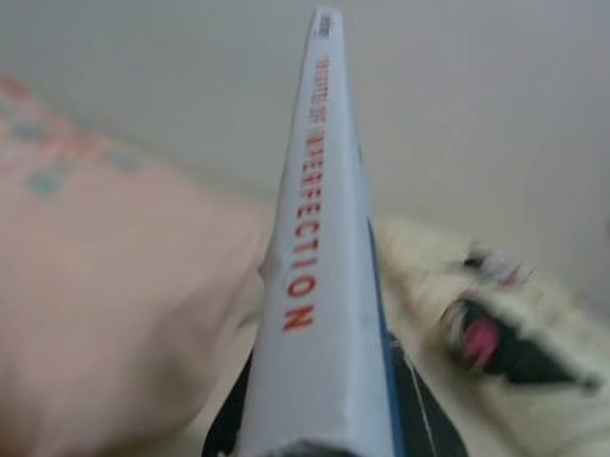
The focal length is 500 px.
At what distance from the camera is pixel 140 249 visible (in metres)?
0.35

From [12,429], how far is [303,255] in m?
0.30

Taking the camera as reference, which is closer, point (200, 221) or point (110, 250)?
point (110, 250)

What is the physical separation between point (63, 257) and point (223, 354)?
136 millimetres

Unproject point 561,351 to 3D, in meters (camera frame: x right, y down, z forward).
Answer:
(0.287, 0.139, 0.556)

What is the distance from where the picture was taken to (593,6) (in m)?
0.95

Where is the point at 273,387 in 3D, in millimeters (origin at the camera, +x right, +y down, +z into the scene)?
(-4, 21, 64)

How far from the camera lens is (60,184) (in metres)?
0.38

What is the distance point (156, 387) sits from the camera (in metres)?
0.30

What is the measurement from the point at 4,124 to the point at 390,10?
2.463ft

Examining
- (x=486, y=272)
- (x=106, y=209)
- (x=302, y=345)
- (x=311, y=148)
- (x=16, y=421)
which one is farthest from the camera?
(x=486, y=272)

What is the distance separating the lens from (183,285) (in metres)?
0.35

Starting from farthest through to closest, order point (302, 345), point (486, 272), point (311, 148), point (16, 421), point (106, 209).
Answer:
point (486, 272) → point (106, 209) → point (16, 421) → point (311, 148) → point (302, 345)

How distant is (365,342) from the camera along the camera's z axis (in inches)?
2.68

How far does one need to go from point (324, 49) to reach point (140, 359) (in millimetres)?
212

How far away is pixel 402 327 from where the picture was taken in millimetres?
721

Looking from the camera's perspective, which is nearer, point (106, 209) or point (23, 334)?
point (23, 334)

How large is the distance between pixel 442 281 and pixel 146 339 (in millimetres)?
631

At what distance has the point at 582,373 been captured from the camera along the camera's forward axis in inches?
21.14

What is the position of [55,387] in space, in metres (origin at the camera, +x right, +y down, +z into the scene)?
(-0.146, 0.093, 0.279)

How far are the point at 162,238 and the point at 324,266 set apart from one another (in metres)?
0.32

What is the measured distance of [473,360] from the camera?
597mm

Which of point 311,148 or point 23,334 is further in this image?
point 23,334
